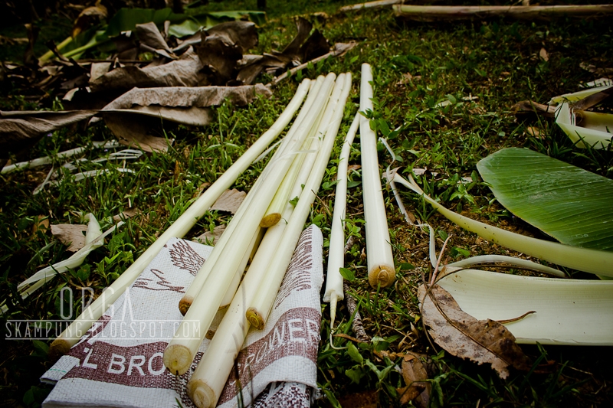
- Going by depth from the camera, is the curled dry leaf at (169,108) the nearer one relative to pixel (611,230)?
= no
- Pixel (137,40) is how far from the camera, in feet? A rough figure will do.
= 8
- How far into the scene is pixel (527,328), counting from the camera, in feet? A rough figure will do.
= 3
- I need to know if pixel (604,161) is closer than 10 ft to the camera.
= yes
